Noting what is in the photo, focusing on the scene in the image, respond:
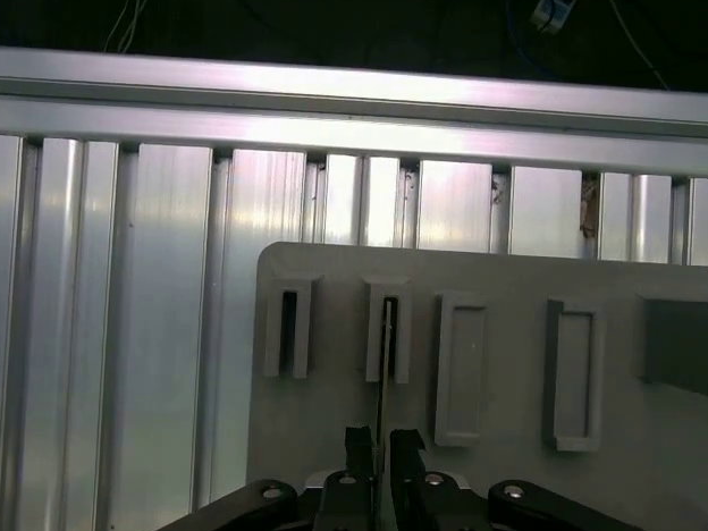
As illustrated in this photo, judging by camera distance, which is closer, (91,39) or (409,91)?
(409,91)

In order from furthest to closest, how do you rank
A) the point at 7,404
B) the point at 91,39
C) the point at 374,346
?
the point at 91,39 → the point at 7,404 → the point at 374,346

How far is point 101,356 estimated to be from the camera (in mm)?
187

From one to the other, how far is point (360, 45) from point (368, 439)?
1044 mm

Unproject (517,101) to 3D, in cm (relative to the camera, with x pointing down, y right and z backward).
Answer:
(-7.1, 7.1, -19.5)

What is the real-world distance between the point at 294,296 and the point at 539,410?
0.11 meters

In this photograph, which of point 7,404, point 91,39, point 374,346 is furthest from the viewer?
point 91,39

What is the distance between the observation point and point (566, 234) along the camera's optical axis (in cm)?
19.4

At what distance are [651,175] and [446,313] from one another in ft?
0.37

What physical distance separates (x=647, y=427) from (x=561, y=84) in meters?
0.15

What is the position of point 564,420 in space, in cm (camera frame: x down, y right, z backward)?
(6.1, 8.3, -17.5)

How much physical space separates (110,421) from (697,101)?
0.947 ft

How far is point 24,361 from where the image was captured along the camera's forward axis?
0.18 meters

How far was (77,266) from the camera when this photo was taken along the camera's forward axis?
0.19 m

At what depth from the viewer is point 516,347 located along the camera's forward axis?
18.3 cm

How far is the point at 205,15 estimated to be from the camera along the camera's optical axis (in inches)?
40.07

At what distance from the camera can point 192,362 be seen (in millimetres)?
187

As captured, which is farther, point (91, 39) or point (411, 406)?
point (91, 39)

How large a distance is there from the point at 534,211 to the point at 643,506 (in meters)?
0.13

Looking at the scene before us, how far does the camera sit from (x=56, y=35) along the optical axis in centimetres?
101.3

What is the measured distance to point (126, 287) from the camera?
0.19 meters

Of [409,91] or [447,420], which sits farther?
[409,91]

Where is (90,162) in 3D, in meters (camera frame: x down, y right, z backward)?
(-0.044, -0.112, -0.189)
